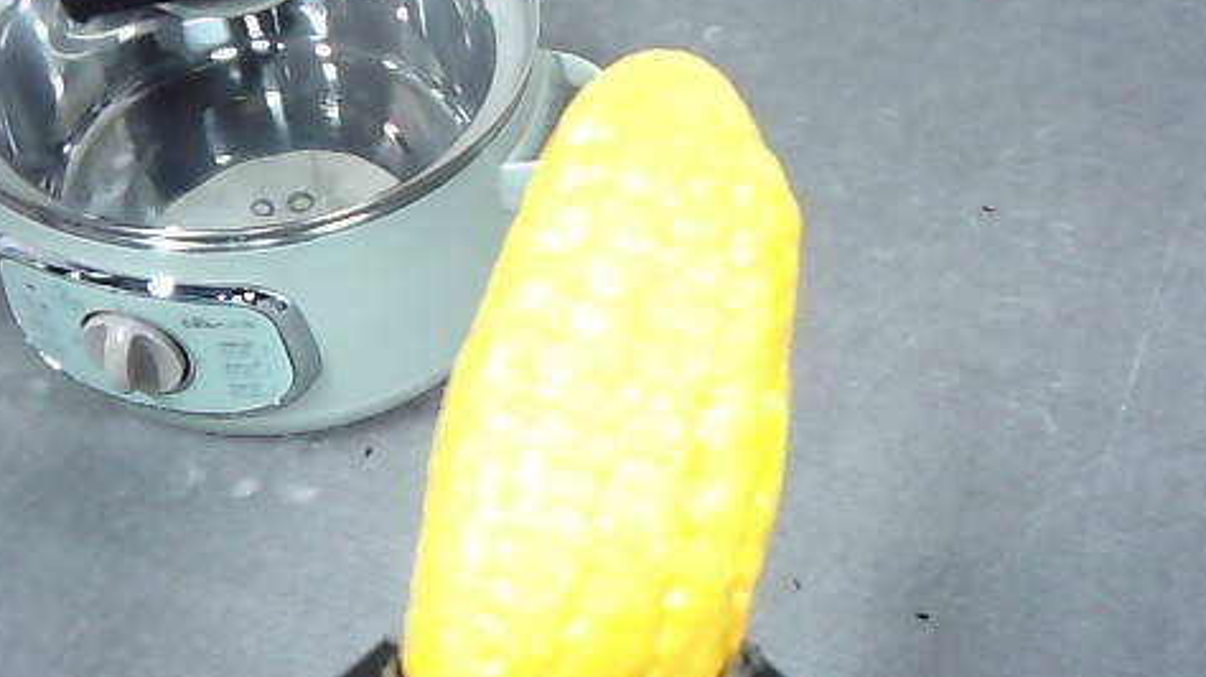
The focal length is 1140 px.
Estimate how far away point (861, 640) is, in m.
0.470
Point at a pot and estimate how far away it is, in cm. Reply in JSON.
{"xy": [131, 194], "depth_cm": 53.8}
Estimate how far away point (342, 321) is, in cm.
43.4
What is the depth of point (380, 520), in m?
0.491
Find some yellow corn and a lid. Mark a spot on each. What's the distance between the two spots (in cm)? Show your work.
Yellow corn: pixel (606, 474), depth ~ 10.9 cm
Lid: pixel (187, 125), depth ~ 55.2 cm
Difference across the image ~ 24.5 cm
Depth difference = 55.2 - 10.9 = 44.3 cm
Total distance = sqrt(difference across the image**2 + depth difference**2) = sqrt(24.5**2 + 44.3**2) = 50.6 cm
